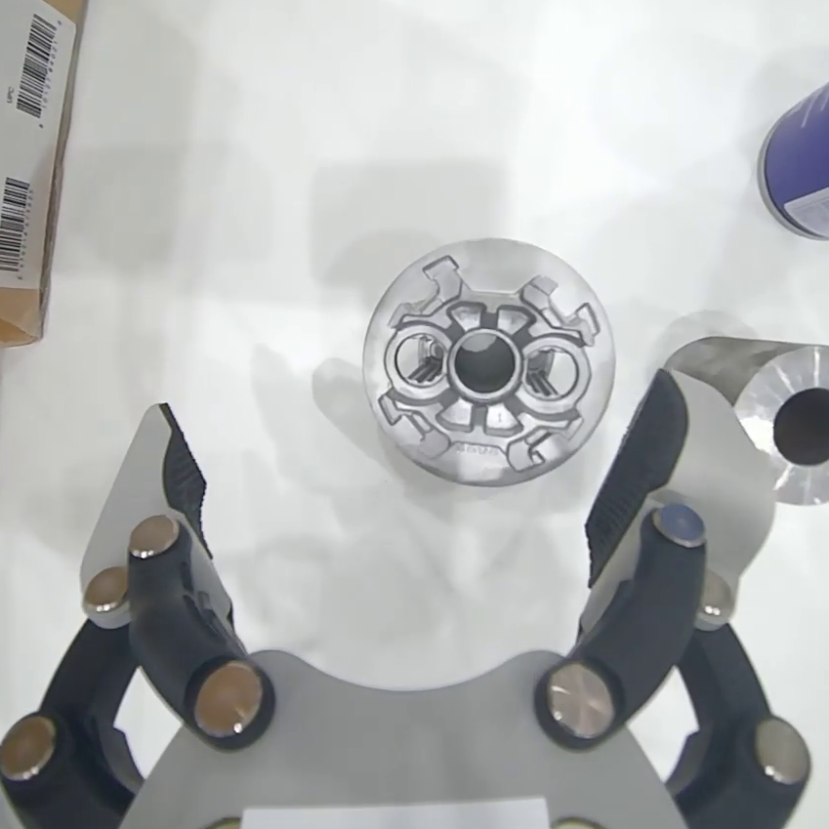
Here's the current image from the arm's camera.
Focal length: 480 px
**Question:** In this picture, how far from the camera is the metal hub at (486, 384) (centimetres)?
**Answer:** 11

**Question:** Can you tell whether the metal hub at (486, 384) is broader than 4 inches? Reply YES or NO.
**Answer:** NO

